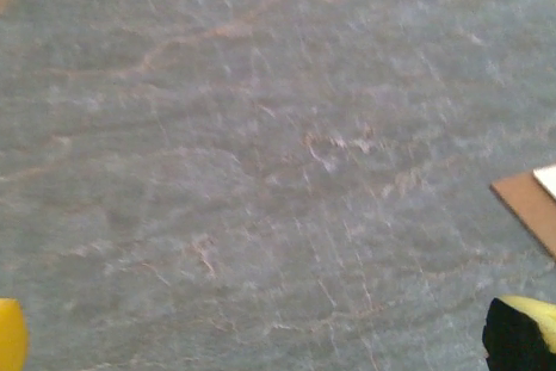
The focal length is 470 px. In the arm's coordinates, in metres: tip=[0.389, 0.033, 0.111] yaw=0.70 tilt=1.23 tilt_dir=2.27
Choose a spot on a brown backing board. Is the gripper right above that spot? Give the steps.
Brown backing board: pixel (544, 212)
Where the gripper would land: below the image
Offset right in the image ≈ 0.141 m
Offset up in the image ≈ 0.097 m
Image right, in the arm's axes = (cos(yaw), sin(yaw)) = (cos(0.70), sin(0.70)) = (0.765, 0.644)
Image up, in the arm's axes = (-sin(yaw), cos(yaw)) = (-0.644, 0.765)
Move = offset right × image right + offset up × image up = 0.141 × (0.765, 0.644) + 0.097 × (-0.644, 0.765) = (0.045, 0.165) m
Goal = tip + move = (0.389, 0.033) + (0.045, 0.165) = (0.434, 0.198) m
Length of the move = √(0.045² + 0.165²) = 0.171 m
Lined up (within 0.02 m)? 0.171 ≥ 0.02, so no
